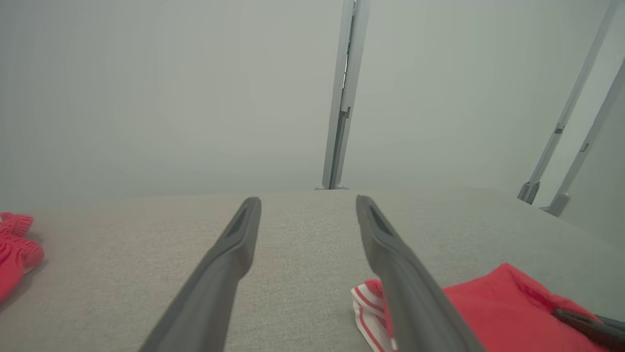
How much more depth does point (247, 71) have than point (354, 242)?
By about 29.6 cm.
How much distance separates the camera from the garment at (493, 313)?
Estimated at 22.0 cm.
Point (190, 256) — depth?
Roughly 28.6 cm.
